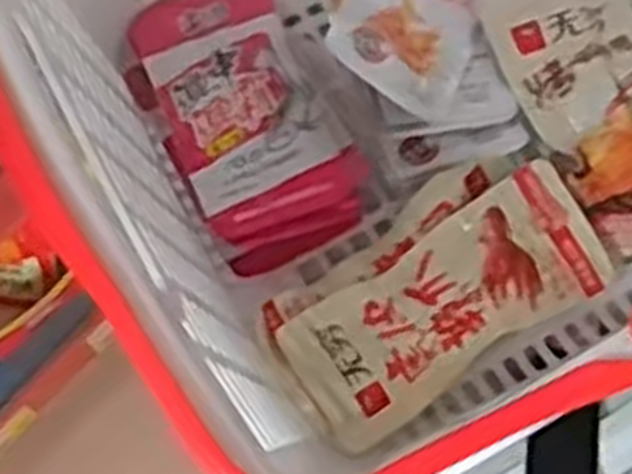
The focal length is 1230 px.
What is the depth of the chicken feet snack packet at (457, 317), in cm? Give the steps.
Edges: (308, 399), (585, 215)
Real size ≈ 15.1 cm
Apparent size = √((585 - 308)² + (399 - 215)²) = 333 px
Depth = focal length × real size / apparent size = 1230 × 15.1 / 333 = 55.8 cm
